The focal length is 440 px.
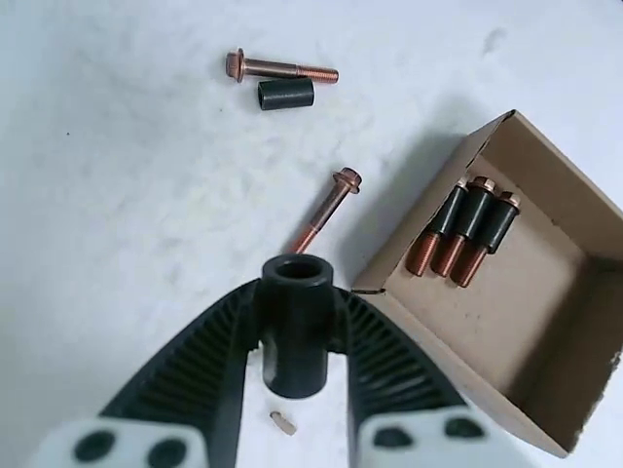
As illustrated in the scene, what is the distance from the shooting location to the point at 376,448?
2.87 inches

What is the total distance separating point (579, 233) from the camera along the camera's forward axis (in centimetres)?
31.6

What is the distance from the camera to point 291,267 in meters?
0.126

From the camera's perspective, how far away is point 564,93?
0.344m

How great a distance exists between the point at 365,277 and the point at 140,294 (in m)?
0.132

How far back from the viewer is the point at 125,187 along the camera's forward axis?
25.7 centimetres

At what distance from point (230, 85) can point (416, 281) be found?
0.175 meters

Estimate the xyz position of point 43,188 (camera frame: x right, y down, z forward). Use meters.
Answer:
(-0.155, -0.026, 0.246)

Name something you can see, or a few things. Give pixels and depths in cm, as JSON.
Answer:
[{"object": "loose copper bolt", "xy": [326, 211], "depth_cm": 27.6}, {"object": "cardboard box", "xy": [531, 292], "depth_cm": 31.2}, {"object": "black sleeve", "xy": [295, 335], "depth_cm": 11.7}]

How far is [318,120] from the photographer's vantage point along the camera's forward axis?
0.292 metres

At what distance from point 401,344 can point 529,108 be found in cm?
29.5

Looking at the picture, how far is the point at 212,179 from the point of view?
0.884 feet

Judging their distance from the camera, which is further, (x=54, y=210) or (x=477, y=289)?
(x=477, y=289)

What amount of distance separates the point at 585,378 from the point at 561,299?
0.192 ft

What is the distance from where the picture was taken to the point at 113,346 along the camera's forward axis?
0.243 metres

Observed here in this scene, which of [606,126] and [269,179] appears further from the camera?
[606,126]

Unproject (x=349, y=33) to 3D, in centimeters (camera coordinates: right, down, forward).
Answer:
(2.0, -13.9, 30.6)

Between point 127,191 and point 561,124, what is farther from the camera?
point 561,124
